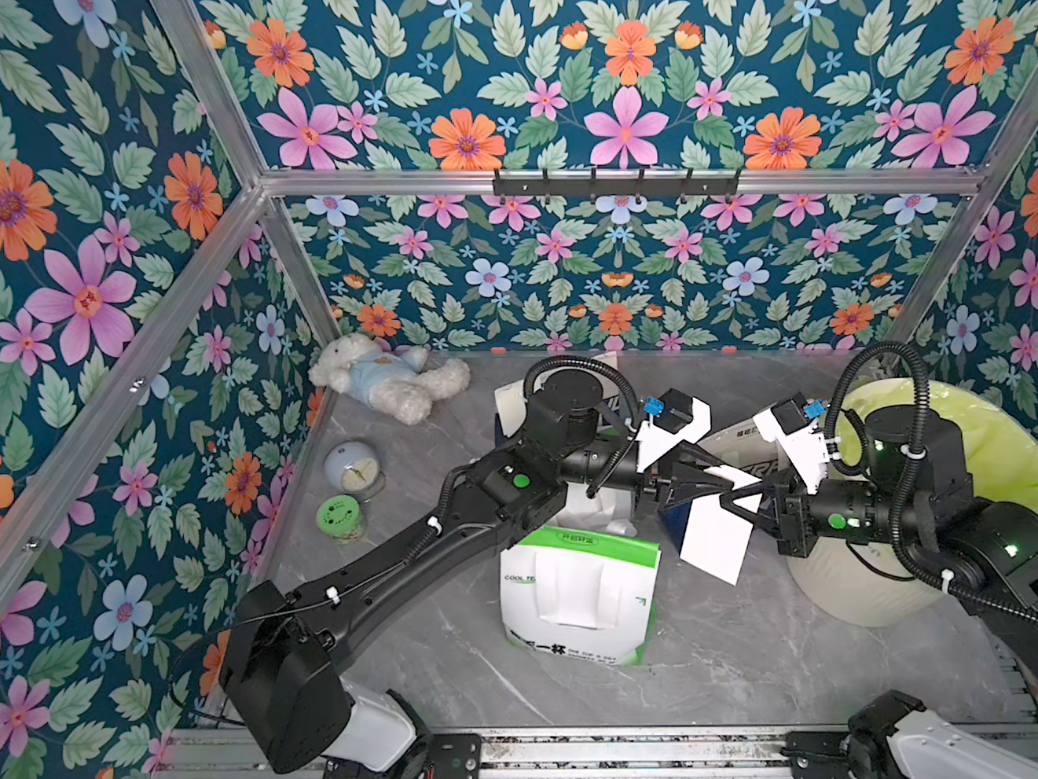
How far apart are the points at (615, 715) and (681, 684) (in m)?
0.103
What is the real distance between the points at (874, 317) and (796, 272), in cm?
22.7
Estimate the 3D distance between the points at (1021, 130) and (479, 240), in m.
0.884
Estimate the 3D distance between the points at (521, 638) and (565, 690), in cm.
10.2
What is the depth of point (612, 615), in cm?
72.4
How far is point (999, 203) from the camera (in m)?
0.949
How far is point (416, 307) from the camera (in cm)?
116.9
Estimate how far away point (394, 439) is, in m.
1.094
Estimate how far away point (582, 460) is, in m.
0.588
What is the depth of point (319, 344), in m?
1.200
